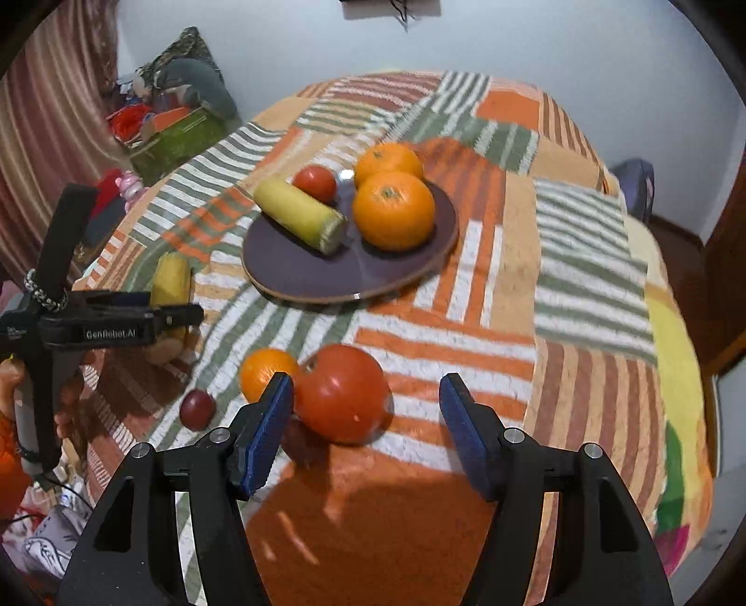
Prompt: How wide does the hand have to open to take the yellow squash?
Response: 1.4 inches.

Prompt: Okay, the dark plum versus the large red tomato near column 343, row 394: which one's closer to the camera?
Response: The large red tomato.

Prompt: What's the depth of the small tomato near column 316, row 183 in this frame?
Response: 10.1 inches.

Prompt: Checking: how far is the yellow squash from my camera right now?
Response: 8.9 inches.

